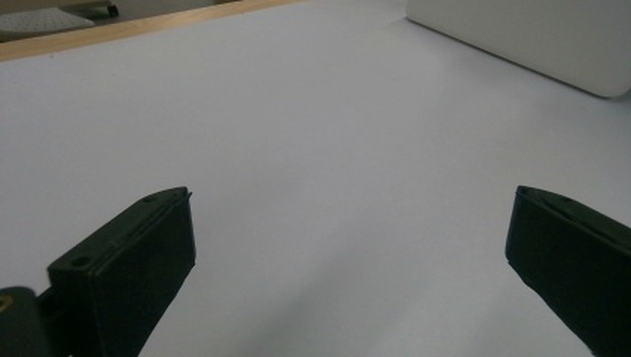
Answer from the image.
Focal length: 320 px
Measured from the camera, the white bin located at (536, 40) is 33.8 centimetres away.
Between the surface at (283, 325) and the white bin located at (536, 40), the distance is 37.8 centimetres.
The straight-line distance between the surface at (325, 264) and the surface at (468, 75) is 27.7 centimetres.
